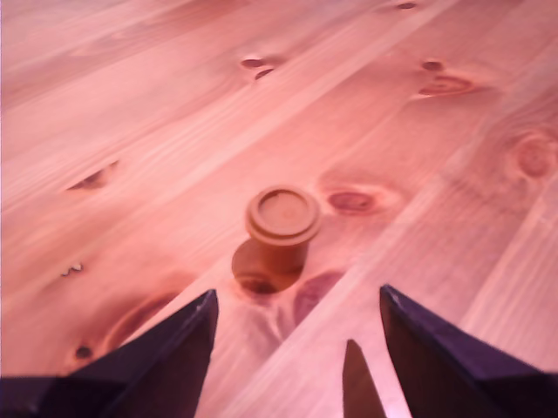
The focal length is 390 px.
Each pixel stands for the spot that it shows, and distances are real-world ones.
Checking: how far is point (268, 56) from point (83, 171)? I'd say 15.7 centimeters.
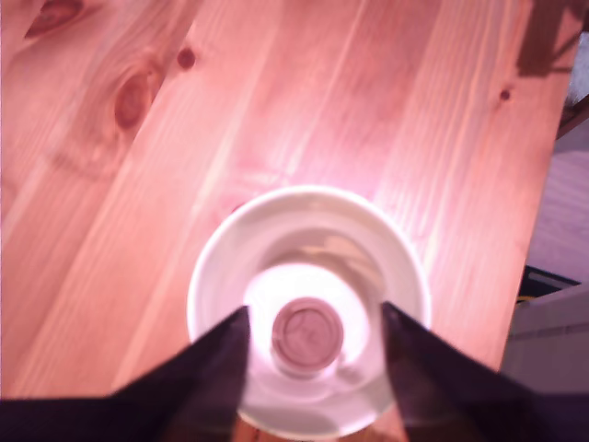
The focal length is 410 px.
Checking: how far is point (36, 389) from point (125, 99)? I'd say 16.1 centimeters.
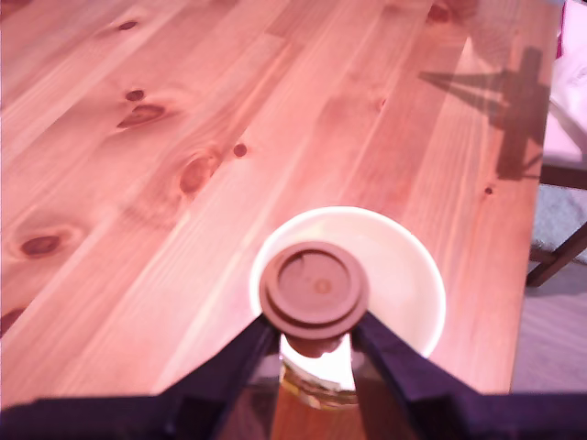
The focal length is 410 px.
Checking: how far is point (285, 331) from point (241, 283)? I'd say 16.0 centimeters.
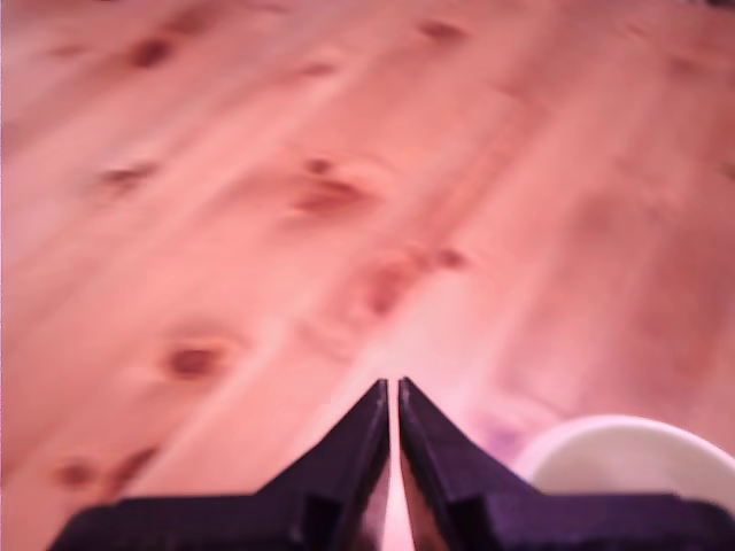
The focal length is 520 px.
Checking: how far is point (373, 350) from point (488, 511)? I'd say 20.3 centimeters.
